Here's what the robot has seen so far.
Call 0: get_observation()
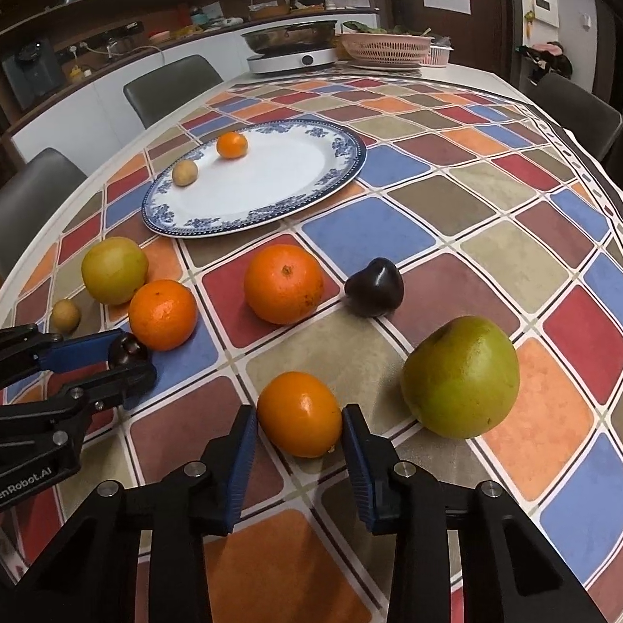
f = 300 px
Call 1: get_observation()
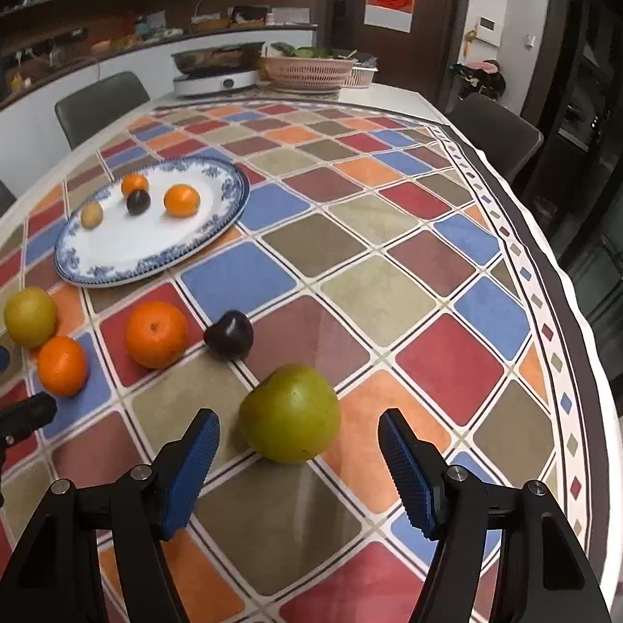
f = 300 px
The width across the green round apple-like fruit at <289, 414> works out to 47mm.
